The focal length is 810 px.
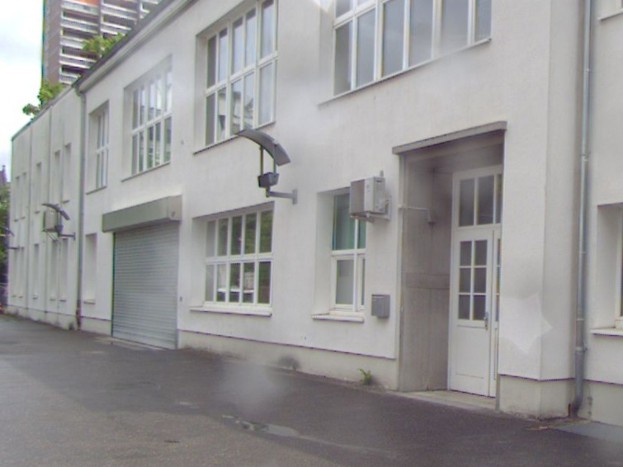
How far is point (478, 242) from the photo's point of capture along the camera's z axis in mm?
12953

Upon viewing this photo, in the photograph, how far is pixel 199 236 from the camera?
67.3ft

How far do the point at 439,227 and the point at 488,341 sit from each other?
1955 millimetres

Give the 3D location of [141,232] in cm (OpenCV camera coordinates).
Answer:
(-473, -1, 2389)

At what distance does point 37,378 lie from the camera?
43.5 ft

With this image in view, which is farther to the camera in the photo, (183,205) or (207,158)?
(183,205)

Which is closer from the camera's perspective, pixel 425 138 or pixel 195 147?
pixel 425 138

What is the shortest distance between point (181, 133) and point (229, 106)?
6.74 ft

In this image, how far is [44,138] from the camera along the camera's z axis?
3585cm

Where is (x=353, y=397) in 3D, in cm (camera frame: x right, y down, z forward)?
(56, 212, 1085)

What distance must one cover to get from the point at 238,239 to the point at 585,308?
10253mm

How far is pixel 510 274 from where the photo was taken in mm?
9802

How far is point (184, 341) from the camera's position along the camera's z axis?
2045 centimetres

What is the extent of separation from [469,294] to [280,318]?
4.78 meters

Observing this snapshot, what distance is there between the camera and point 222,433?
18.6m

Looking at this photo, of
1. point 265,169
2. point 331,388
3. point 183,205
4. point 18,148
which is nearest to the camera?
point 331,388

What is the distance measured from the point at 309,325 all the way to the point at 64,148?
21.8 meters

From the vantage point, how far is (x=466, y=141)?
427 inches

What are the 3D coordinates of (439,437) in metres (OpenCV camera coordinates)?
(1.92, 2.95, 11.95)

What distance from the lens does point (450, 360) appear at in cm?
1213

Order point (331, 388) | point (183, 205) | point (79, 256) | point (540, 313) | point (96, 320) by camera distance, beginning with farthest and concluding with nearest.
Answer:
point (79, 256), point (96, 320), point (183, 205), point (331, 388), point (540, 313)

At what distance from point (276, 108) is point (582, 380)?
347 inches

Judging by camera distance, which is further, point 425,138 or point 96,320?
point 96,320
